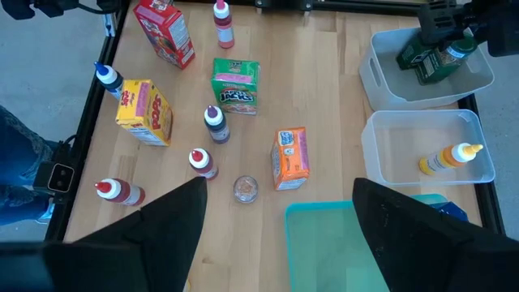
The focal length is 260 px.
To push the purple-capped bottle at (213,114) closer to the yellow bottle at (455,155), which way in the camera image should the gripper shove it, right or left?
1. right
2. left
1
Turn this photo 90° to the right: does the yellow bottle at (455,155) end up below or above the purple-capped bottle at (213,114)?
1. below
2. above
1
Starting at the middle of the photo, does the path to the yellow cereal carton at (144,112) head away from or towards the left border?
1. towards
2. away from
1
